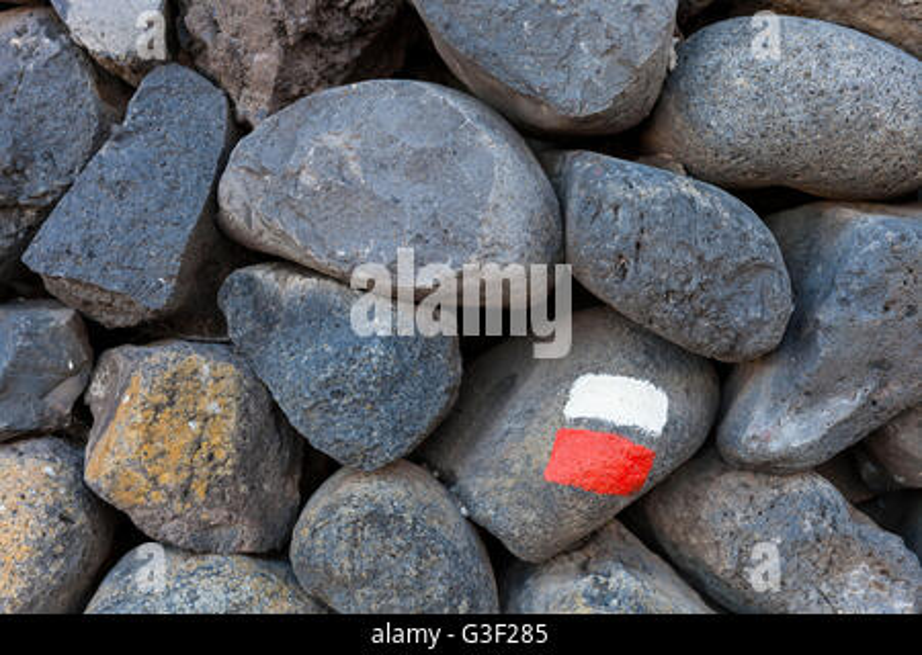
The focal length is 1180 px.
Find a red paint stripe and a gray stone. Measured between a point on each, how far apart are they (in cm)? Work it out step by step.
Red paint stripe: at (599, 463), depth ≈ 113.1 cm
Gray stone: at (388, 183), depth ≈ 108.6 cm
Offset across the image ≈ 33.1 cm
Depth offset = 113.1 - 108.6 = 4.5 cm
Total distance = sqrt(offset across the image^2 + depth offset^2) = sqrt(33.1^2 + 4.5^2) = 33.4 cm
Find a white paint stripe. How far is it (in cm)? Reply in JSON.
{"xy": [619, 402], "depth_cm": 113.9}
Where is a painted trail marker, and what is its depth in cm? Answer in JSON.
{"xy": [607, 447], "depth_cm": 113.2}
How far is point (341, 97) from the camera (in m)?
1.123
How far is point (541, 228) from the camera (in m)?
1.092
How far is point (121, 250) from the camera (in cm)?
115.1
